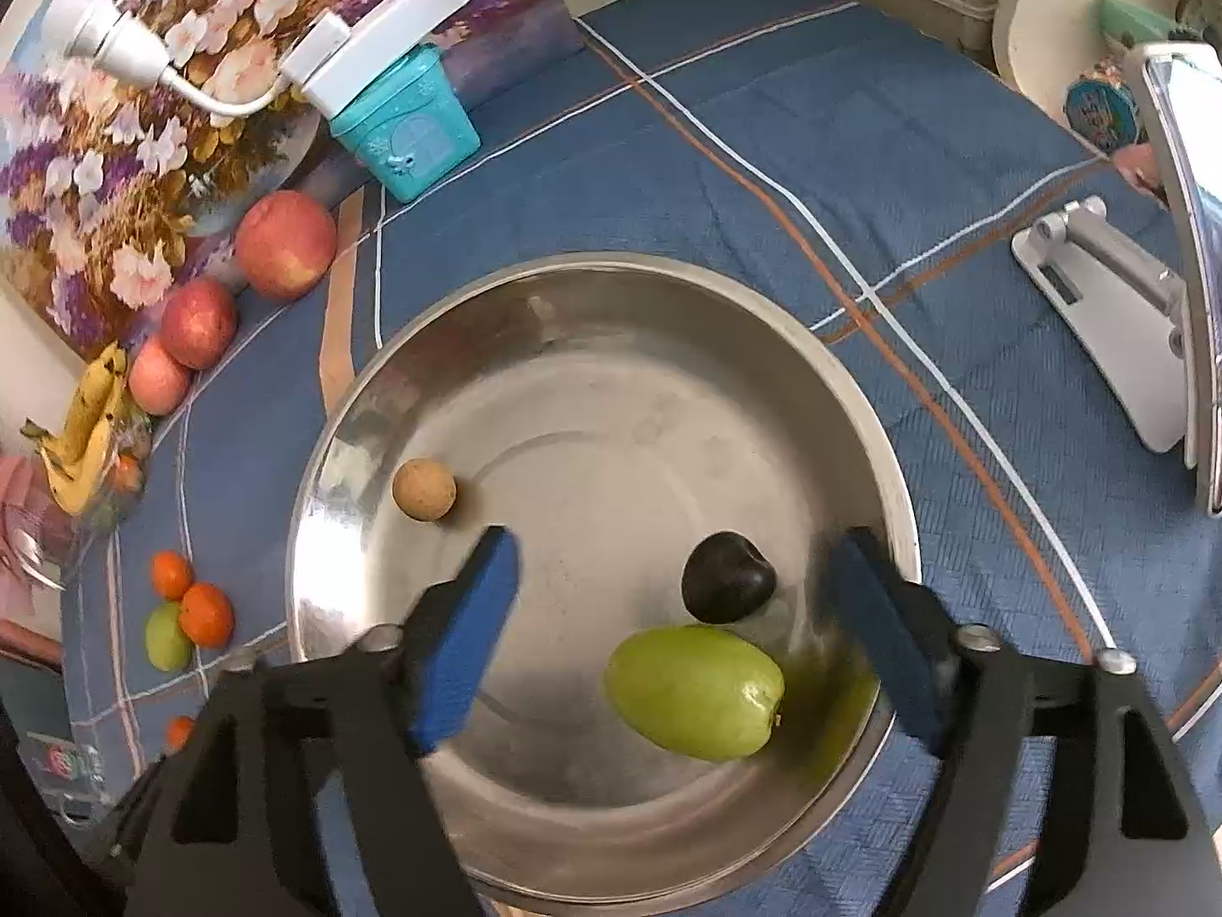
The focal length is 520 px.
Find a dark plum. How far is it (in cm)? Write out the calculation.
Location: (729, 576)
Edges: (688, 613), (759, 550)
Span in pixels = sqrt((759 - 688)**2 + (613 - 550)**2) = 95 px
Real span ~ 2.8 cm
Distance from the camera = focal length * real span / span in pixels = 520 * 2.8 / 95 = 15.3 cm
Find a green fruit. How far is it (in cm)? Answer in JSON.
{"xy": [696, 691], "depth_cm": 11.8}
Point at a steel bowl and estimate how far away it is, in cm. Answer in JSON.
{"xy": [592, 290], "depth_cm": 19.2}
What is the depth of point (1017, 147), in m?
0.202
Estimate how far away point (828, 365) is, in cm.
14.9
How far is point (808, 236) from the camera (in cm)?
19.9
